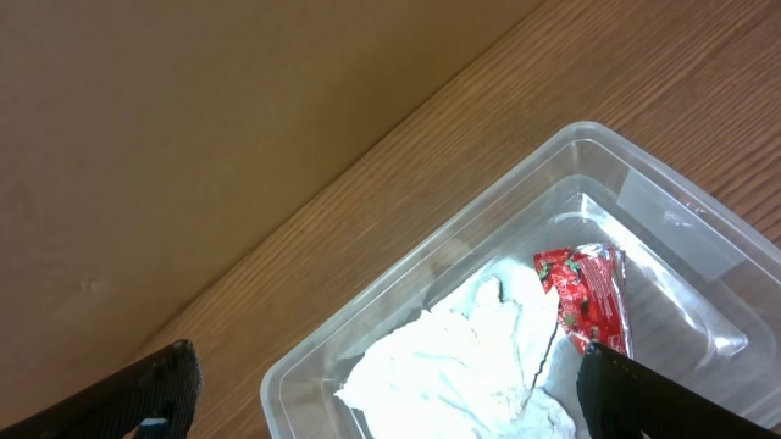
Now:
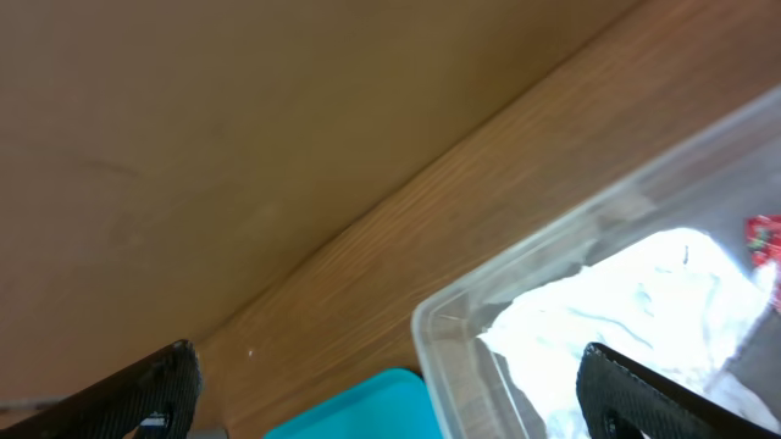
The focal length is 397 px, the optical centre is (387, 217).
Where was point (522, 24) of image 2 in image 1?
[351, 97]
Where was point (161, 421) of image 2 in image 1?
on the gripper
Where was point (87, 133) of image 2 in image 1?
out of view
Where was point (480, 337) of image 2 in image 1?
[337, 394]
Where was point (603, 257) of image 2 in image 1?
[437, 300]
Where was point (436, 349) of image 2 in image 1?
[289, 418]
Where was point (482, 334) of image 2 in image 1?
[339, 391]
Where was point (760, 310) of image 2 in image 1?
[551, 328]
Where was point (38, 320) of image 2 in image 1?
out of view
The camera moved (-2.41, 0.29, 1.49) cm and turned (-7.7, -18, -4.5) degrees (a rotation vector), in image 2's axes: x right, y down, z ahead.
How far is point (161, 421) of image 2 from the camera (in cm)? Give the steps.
Same point in image 1: it moves with the camera, so can't triangulate
Depth by eye ≈ 8.2 cm
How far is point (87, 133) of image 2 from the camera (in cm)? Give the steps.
Same point in image 1: out of view, so can't triangulate
Depth by eye ≈ 32.3 cm
